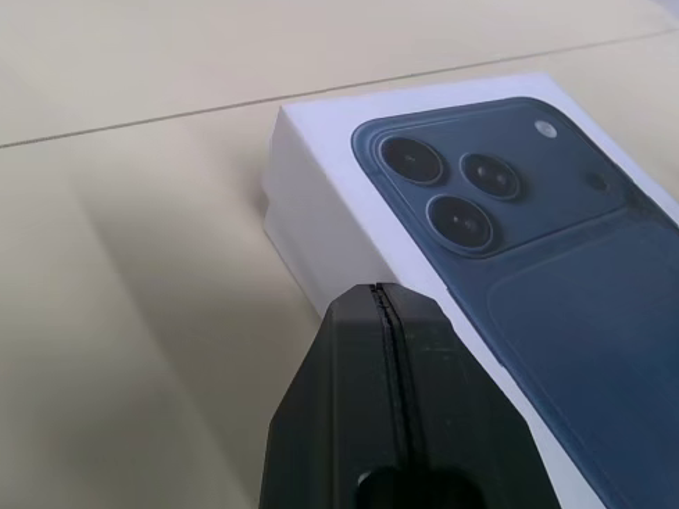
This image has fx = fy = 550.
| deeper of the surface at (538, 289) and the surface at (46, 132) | The surface at (46, 132) |
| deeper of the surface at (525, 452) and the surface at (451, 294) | The surface at (451, 294) |
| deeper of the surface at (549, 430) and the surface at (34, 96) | The surface at (34, 96) |
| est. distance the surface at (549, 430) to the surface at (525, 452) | 39 millimeters |
